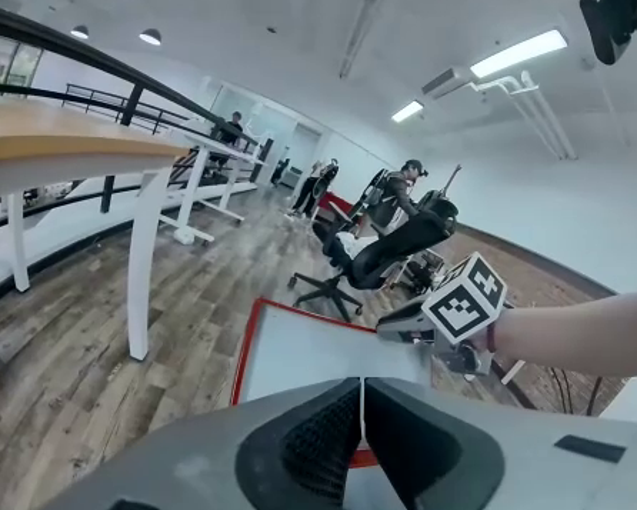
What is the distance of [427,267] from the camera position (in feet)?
9.076

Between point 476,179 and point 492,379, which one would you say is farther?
point 476,179

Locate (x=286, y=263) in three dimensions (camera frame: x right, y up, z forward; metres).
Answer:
(-0.319, -0.083, 2.163)

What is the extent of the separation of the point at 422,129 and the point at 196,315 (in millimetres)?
5708

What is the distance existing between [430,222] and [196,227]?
1.946 m

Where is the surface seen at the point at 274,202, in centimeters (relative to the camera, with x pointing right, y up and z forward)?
(-100.1, 120.3, 494.7)

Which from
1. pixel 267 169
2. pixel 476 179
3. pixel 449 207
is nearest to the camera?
pixel 449 207

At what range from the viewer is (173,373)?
0.705 meters

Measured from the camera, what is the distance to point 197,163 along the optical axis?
4.954ft

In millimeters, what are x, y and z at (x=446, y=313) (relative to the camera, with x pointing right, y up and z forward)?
(144, -66, 212)

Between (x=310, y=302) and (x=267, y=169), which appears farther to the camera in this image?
(x=267, y=169)

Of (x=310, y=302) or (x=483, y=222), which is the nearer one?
(x=310, y=302)

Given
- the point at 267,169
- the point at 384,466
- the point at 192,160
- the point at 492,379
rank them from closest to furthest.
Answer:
the point at 384,466
the point at 492,379
the point at 192,160
the point at 267,169

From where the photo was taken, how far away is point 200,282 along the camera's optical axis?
1.291 meters

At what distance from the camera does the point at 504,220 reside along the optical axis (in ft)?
7.557

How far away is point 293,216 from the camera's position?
444.3 cm

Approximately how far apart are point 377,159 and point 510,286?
168.17 inches

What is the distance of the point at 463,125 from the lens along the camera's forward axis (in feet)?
10.594

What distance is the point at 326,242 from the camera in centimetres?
140.5

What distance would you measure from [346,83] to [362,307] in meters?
5.459

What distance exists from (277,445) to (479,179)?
14.073ft

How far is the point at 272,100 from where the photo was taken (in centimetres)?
487.3

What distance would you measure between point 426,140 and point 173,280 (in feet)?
19.582
